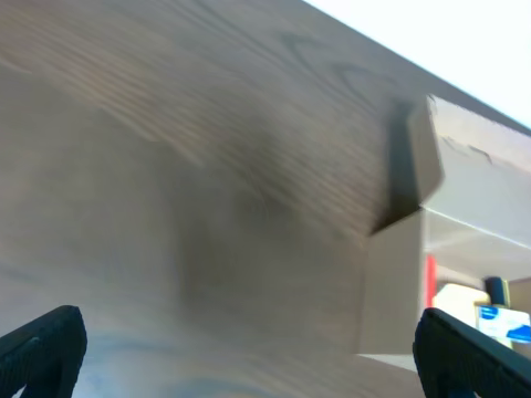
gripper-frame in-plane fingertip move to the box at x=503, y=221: Right: 26.3 cm and down: 10.9 cm.
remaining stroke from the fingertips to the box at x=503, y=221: 24.8 cm.
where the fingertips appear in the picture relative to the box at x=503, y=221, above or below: Below.
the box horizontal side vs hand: Right.
